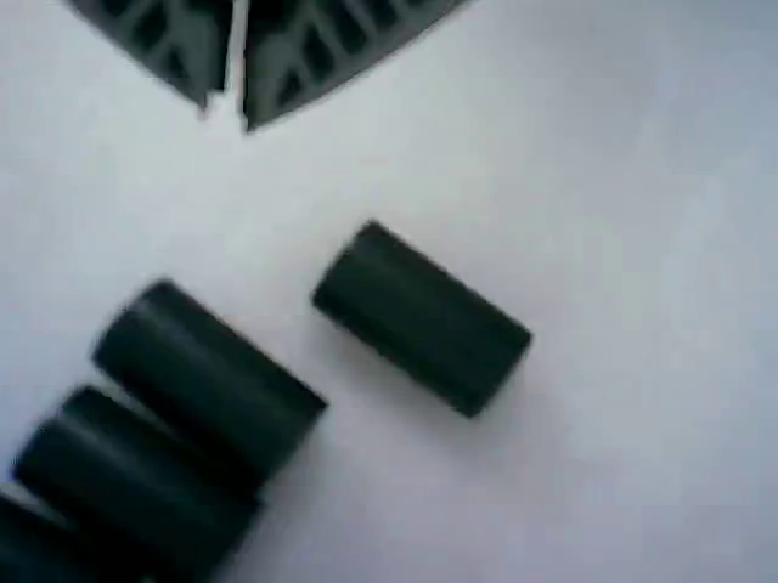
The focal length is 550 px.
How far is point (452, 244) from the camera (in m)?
0.23
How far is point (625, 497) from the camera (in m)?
0.25
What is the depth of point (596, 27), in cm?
21.2
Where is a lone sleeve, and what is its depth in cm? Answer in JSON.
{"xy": [419, 317], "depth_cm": 18.9}
